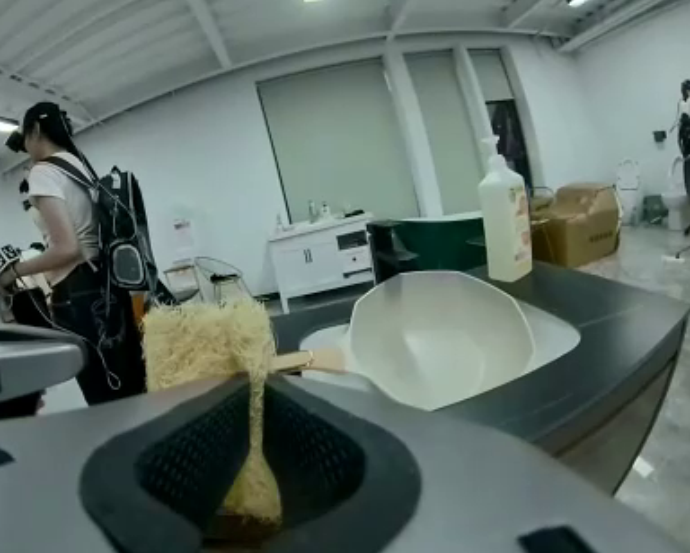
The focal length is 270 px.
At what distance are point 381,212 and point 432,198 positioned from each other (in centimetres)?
62.7

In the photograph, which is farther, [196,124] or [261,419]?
[196,124]

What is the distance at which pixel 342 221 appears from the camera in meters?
2.62

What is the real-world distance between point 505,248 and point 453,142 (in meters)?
3.30

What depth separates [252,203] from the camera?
288.8cm

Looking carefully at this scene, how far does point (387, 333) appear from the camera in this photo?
0.57m

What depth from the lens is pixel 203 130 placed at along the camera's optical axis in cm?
256.6

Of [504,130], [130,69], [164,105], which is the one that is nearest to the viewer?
[130,69]

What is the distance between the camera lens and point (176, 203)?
2659 mm

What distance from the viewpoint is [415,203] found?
11.112 ft

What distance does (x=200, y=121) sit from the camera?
2527 mm

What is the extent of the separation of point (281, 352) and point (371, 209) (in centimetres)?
296.2

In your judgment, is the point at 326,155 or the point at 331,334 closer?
the point at 331,334

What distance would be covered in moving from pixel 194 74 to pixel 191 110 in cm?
43.7

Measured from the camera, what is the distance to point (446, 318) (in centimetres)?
59.3

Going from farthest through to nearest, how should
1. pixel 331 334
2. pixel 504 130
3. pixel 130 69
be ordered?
1. pixel 504 130
2. pixel 130 69
3. pixel 331 334

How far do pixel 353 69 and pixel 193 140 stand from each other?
7.166ft

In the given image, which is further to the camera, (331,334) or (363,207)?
(363,207)

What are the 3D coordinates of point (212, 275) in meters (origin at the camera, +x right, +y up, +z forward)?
(-1.393, -0.011, 2.645)

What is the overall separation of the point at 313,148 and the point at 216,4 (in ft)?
6.05

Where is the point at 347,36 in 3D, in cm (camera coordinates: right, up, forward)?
(20.8, 265.5, 243.4)

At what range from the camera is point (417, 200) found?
11.033 feet

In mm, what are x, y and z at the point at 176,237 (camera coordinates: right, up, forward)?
(-1918, 428, 2681)
